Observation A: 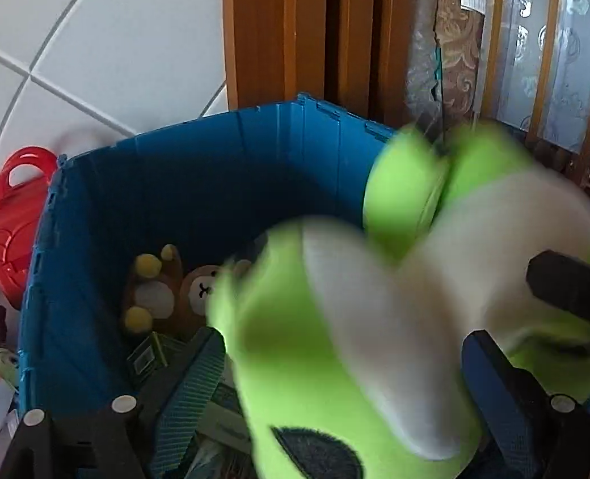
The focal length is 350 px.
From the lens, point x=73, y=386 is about 18.1 cm away.
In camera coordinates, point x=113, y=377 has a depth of 26.1 cm.
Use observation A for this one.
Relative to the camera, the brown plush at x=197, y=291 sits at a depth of 38.8 cm.
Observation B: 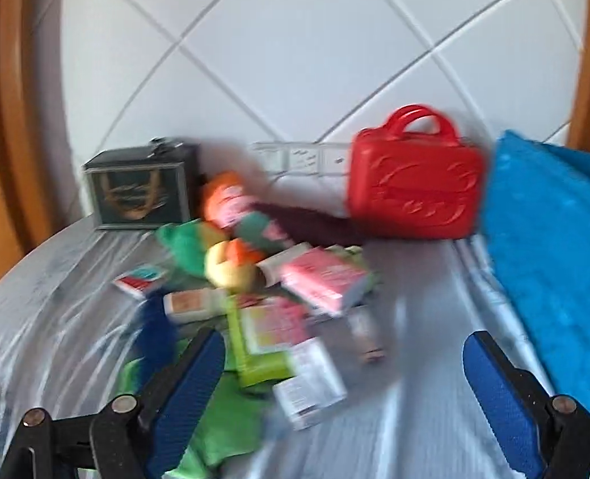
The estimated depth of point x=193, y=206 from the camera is 81.1 cm.
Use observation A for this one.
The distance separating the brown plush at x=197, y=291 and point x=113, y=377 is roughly 14.9 cm.
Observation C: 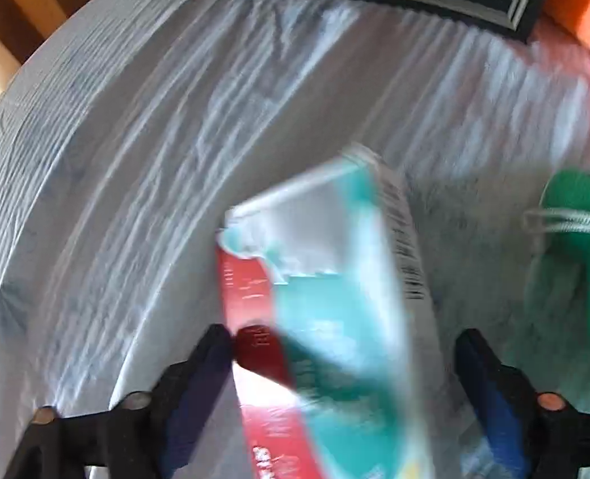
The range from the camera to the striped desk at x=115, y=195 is 16.5 cm.
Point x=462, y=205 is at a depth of 13.5 cm.
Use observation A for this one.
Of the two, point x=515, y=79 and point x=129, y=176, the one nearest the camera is point x=129, y=176.
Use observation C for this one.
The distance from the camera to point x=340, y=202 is 10.3 cm.
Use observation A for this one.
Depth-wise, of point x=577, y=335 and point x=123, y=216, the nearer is point x=577, y=335.
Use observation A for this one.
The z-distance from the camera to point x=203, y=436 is 23.3 cm.
